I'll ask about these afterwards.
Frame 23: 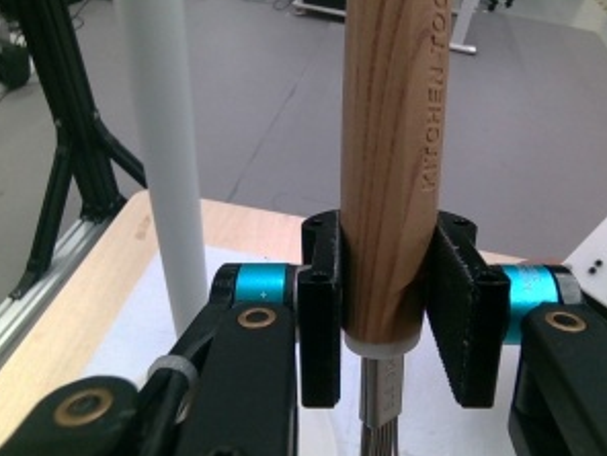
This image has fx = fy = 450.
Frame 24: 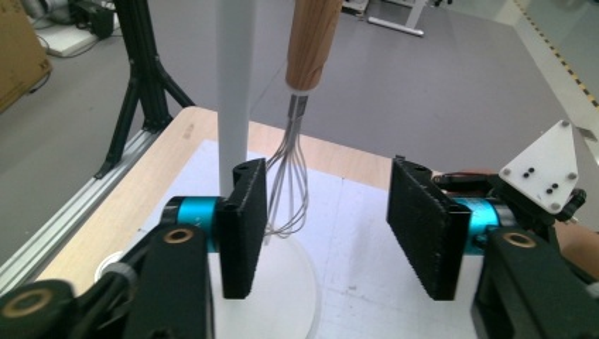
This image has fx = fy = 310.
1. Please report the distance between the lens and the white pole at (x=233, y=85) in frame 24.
0.16 m
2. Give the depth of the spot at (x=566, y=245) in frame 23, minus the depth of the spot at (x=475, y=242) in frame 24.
1.38 m
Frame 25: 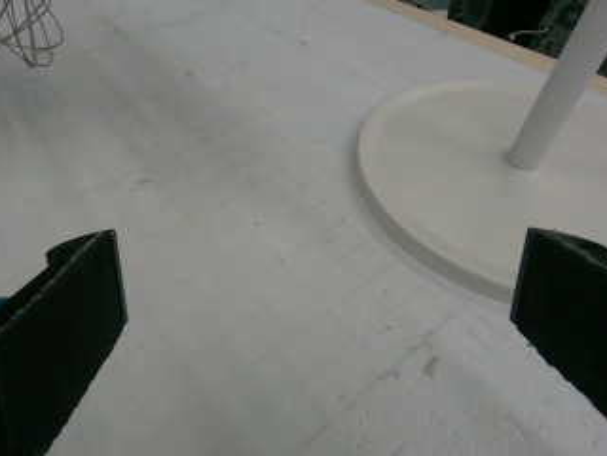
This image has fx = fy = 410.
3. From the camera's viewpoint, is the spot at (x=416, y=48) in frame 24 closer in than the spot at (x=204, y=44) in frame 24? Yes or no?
no
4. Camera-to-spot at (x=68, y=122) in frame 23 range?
1.21 m
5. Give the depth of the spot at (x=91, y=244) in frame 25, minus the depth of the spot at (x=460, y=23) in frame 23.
-2.52 m
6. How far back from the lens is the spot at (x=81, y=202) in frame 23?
1.50 m
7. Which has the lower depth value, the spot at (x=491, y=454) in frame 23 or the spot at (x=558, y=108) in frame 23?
the spot at (x=491, y=454) in frame 23
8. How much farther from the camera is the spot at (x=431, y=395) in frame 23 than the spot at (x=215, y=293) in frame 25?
0.22 m
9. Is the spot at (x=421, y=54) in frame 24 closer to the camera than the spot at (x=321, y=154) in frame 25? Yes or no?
no
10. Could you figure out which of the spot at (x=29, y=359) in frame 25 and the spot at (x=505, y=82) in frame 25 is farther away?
the spot at (x=505, y=82) in frame 25
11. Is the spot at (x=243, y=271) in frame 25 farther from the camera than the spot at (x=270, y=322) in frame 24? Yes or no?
no
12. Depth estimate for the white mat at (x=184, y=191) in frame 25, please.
0.26 m
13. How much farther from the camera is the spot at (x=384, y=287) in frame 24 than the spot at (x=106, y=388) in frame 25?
0.24 m
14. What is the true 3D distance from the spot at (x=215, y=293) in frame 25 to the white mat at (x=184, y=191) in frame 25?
0.08 m
